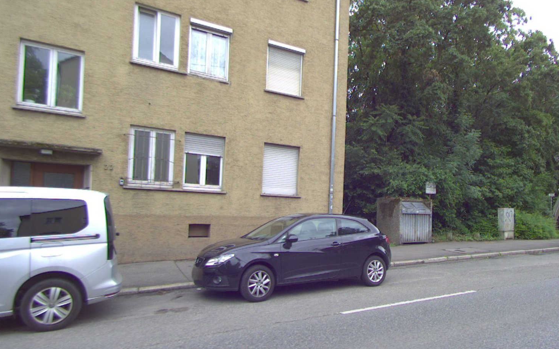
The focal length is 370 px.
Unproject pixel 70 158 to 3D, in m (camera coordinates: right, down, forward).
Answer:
(-4.58, -0.33, 8.70)

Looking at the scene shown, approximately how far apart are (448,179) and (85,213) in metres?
13.7

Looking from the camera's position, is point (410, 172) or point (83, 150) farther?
point (410, 172)

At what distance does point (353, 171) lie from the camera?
15787 millimetres

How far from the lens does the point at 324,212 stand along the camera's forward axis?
11539mm

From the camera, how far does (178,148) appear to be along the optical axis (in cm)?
974

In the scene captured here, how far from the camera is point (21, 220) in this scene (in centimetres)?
489

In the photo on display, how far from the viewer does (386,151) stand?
17046 millimetres

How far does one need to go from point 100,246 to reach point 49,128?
4.62 m

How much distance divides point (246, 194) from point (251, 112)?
222 cm

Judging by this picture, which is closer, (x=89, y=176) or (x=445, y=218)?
(x=89, y=176)

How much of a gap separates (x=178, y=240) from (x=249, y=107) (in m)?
3.94

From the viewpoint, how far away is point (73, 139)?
8.78 m

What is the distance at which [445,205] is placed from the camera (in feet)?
51.2

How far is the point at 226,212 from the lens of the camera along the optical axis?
10.2 meters

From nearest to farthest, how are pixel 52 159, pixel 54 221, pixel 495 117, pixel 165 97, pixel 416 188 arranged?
pixel 54 221
pixel 52 159
pixel 165 97
pixel 416 188
pixel 495 117

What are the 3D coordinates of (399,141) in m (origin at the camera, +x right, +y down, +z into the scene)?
(5.70, -1.50, 17.52)

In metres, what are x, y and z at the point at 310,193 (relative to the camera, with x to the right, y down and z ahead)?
(0.96, 0.58, 11.38)

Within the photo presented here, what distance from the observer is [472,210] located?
1637 cm

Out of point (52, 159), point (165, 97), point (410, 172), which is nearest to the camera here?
point (52, 159)

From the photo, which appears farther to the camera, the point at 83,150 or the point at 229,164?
the point at 229,164

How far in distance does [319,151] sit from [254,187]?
241 centimetres

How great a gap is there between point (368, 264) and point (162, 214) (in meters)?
5.23
